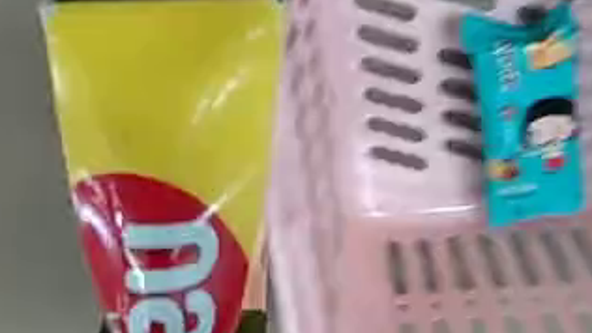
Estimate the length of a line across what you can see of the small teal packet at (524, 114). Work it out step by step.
Actual size ≈ 4.5 cm
Edges: (482, 121), (575, 107)
Apparent size = sqrt((575 - 482)^2 + (121 - 107)^2) = 94 px
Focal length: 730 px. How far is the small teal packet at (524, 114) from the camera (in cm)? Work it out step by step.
Depth = focal length * actual size / apparent size = 730 * 4.5 / 94 = 34.9 cm
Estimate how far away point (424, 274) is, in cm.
39.0
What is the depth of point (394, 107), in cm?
40.8
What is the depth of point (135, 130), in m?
0.11
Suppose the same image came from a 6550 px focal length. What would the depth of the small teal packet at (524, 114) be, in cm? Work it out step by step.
Depth = focal length * actual size / apparent size = 6550 * 4.5 / 94 = 313.6 cm
